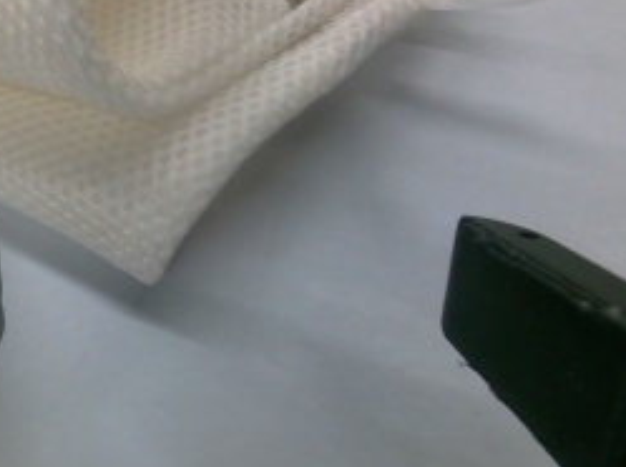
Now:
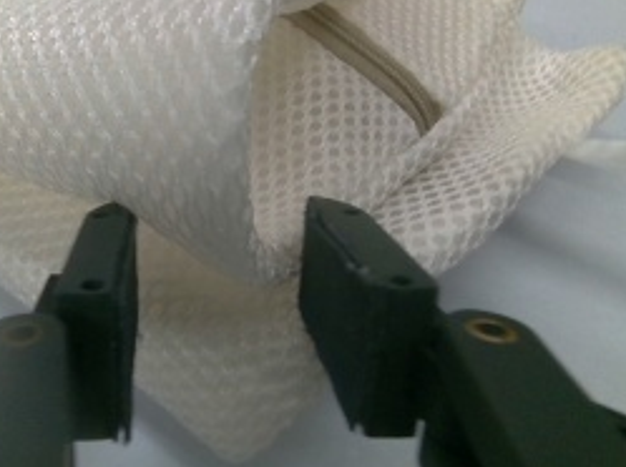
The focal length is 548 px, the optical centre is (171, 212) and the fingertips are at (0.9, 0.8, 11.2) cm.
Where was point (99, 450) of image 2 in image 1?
[46, 306]
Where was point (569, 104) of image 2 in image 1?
out of view
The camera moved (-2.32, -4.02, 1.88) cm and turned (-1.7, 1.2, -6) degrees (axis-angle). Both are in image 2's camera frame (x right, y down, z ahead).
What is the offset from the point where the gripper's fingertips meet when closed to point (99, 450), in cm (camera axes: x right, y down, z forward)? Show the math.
Match in image 1: (46, 306)
Lens distortion: small
With the camera's turn undone = (46, 306) rotated by (1.7, -1.2, 6) degrees = (26, 276)
Shift in y = 276 − 450 = -174 px
Pixels from centre = 276 − 212 = 64 px
Depth = (focal length × move down − pixels from centre × move ahead) / shift = (548 × (-4.02) − 64 × 1.88) / (-174) = (-2202.96 − 120.32) / (-174) = -2323.28 / (-174) = 13.4 cm
Right of the camera = (x − centre x) × depth / focal length = (99 − 171) × 13.4 / 548 = -1.8 cm
Down from the camera = (y − centre y) × depth / focal length = (450 − 212) × 13.4 / 548 = 5.8 cm
Offset = (right, down, depth) − fingertips = (-1.8, 5.8, 13.4) − (0.9, 0.8, 11.2) = (-2.7, 5.0, 2.2) cm
Between the fingers? no
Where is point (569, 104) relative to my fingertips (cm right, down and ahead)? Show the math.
Match in image 1: out of view, so can't triangulate
Estimated depth ≈ 15.2 cm
Right of the camera ≈ 11.2 cm
Down from the camera ≈ -3.1 cm
Offset = (right, down, depth) − fingertips = (11.2, -3.1, 15.2) − (0.9, 0.8, 11.2) = (10.3, -3.9, 4.0) cm
Between the fingers? no
